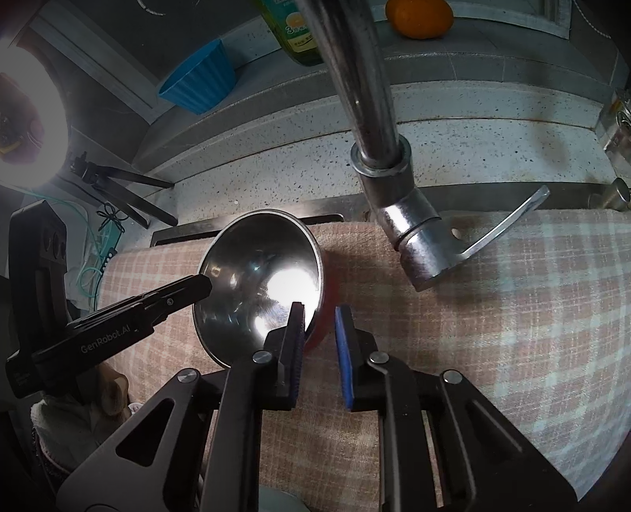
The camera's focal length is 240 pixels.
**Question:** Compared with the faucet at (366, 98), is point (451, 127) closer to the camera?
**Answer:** No

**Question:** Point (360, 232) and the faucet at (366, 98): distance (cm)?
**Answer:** 12.0

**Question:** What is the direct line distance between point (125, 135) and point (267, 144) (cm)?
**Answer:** 32.3

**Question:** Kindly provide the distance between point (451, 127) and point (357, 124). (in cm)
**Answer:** 19.8

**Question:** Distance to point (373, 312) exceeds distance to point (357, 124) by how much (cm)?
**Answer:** 6.9

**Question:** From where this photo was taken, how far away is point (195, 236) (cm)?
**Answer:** 31.8

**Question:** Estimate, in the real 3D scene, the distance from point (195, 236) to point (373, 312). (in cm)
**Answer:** 27.0

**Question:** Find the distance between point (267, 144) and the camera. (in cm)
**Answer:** 30.3

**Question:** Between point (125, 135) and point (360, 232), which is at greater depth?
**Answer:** point (125, 135)

